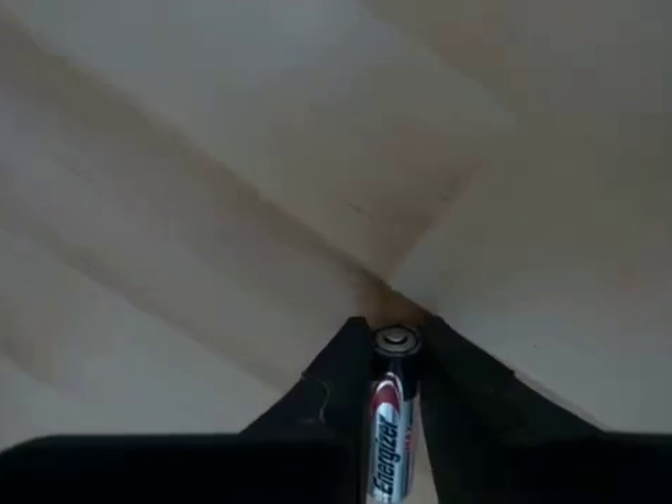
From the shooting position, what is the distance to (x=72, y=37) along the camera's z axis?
0.094 m

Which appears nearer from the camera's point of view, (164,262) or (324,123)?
(324,123)

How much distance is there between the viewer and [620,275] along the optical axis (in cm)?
9.5

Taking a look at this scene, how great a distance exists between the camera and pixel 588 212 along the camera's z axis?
0.091 meters

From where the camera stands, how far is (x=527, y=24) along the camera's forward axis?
7.9 centimetres

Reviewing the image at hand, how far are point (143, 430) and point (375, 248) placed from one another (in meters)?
0.100

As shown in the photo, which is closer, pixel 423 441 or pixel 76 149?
pixel 76 149

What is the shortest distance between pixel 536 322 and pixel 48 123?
120 millimetres

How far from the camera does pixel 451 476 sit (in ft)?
0.260

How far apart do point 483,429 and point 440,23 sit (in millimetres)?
69

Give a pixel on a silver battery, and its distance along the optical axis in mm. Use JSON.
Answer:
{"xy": [388, 412], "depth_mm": 97}

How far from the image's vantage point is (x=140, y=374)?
0.134 m

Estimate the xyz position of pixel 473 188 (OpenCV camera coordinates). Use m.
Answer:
(0.029, -0.013, 0.093)

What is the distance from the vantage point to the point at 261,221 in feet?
0.344

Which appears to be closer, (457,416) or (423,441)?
(457,416)

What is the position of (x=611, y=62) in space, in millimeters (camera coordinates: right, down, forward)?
(49, -34, 79)

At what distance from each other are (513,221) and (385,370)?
41 mm

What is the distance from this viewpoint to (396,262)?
0.103m
